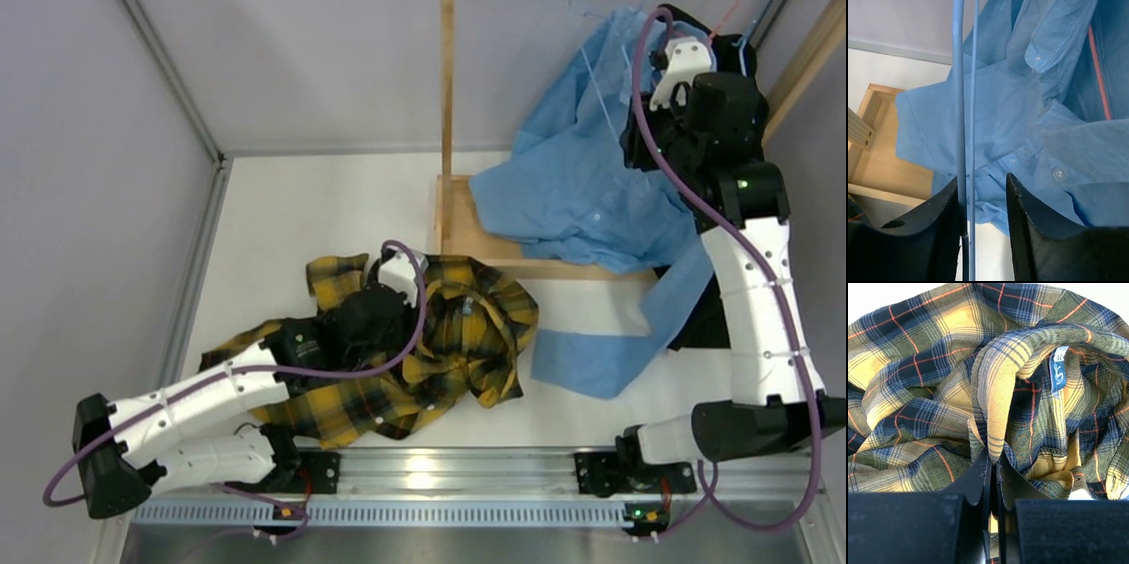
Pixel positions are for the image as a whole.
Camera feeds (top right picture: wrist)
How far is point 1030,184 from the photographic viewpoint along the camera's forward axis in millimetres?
467

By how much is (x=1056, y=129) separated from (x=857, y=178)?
0.476 metres

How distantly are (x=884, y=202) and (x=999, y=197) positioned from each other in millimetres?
243

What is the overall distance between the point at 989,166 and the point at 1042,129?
0.968 feet

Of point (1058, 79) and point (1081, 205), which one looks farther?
point (1081, 205)

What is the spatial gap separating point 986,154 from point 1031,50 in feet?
1.027

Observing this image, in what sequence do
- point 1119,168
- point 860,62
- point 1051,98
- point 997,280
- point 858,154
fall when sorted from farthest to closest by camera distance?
point 860,62 > point 858,154 > point 997,280 > point 1051,98 > point 1119,168

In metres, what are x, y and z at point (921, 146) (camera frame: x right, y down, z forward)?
(-0.139, 0.013, 0.501)

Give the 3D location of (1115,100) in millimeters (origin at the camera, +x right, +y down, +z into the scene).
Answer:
(99, -32, 186)

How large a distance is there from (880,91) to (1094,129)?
506 millimetres

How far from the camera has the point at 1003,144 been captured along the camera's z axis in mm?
512

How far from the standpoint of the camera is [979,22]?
0.442 metres

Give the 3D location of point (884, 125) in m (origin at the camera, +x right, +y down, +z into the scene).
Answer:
(-0.238, -0.035, 0.554)

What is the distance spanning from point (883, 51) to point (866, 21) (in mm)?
80

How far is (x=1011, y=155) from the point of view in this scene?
0.496 metres

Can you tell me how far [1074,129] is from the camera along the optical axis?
5.96 inches

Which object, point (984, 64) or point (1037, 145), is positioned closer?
point (1037, 145)

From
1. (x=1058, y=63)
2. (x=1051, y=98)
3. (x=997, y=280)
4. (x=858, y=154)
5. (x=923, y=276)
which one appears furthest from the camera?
(x=858, y=154)

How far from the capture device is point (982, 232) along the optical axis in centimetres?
49.0

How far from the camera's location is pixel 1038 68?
0.218 m

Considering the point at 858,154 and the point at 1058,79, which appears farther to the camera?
the point at 858,154

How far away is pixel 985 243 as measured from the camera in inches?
19.07

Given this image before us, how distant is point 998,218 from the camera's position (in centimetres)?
44.0
